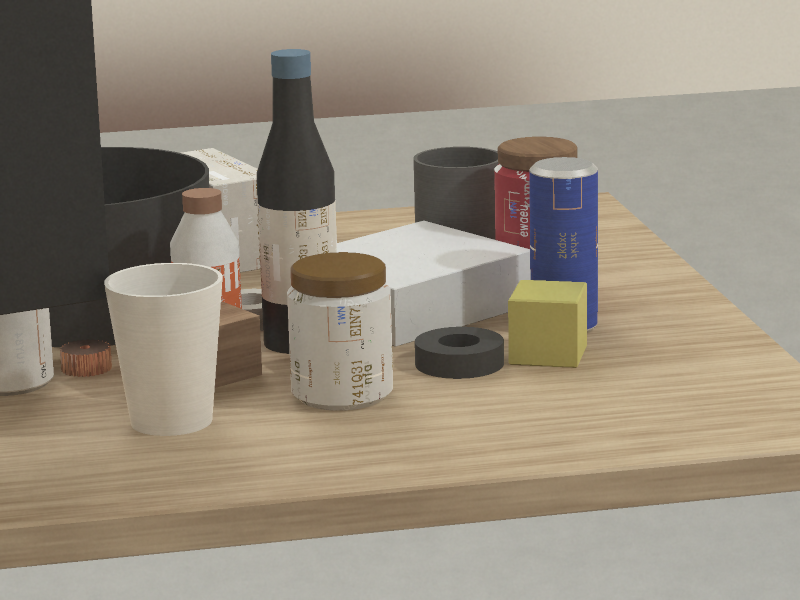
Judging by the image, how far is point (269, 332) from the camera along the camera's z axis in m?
1.79

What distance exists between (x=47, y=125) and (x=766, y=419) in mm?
542

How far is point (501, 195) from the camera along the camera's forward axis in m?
1.89

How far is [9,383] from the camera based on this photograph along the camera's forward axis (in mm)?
1702

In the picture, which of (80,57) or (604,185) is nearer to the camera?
(80,57)

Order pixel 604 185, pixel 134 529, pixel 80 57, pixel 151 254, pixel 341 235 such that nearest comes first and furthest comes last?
pixel 134 529
pixel 80 57
pixel 151 254
pixel 341 235
pixel 604 185

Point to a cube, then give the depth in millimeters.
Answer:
(547,323), 1730 millimeters

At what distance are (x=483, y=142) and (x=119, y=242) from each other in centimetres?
438.8

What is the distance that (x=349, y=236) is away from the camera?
210.2cm

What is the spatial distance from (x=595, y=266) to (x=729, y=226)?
3.54 meters

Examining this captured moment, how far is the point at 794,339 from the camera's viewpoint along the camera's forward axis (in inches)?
177.19

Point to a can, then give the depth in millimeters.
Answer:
[565,225], 1778 millimeters

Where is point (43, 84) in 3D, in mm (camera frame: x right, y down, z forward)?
(-244, -148, 1576)

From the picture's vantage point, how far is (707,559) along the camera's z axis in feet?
11.50

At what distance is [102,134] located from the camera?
20.810ft

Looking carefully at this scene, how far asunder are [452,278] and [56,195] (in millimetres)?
361

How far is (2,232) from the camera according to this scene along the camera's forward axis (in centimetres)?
159.1

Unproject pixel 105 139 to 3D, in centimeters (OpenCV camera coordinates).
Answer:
(-80.4, -43.8, 628.4)

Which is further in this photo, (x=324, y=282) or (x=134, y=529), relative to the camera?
(x=324, y=282)
